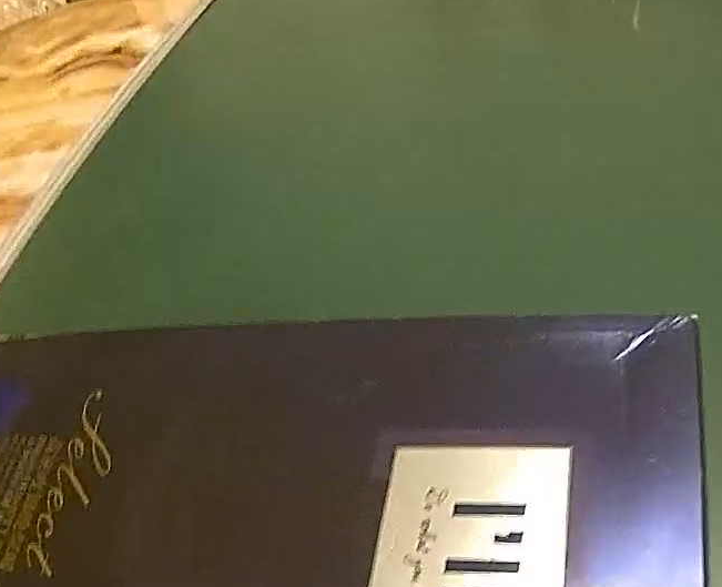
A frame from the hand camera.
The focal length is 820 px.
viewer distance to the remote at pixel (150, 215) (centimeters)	No remote in this image.
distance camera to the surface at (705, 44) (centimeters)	50.6
